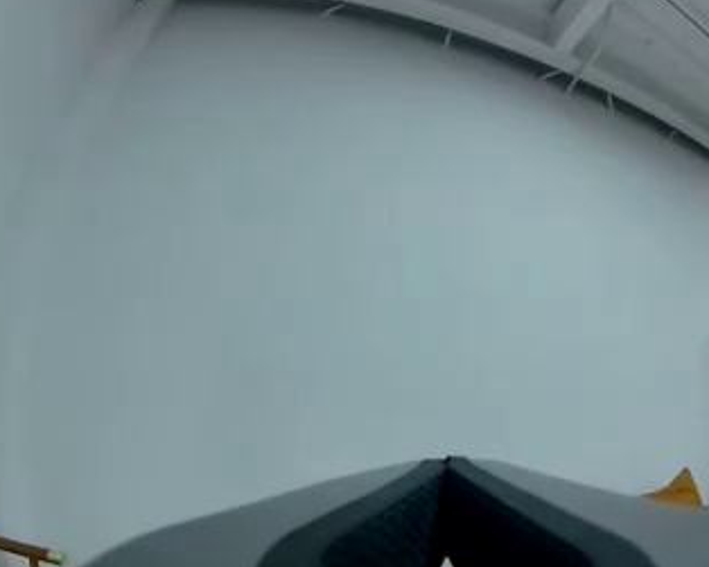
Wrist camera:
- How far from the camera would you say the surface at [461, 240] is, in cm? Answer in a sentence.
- The surface at [461, 240] appears at a camera distance of 101.0 centimetres.
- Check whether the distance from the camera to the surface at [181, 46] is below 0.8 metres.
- No
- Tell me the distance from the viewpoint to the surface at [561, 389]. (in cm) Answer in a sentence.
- Measured from the camera, the surface at [561, 389] is 87.1 centimetres away.
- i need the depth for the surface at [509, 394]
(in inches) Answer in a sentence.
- The estimated depth of the surface at [509, 394] from the camera is 33.5 inches.
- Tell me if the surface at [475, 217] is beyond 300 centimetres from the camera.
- No
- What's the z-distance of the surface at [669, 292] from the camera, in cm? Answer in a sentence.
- Seen from the camera, the surface at [669, 292] lies at a depth of 109.3 centimetres.
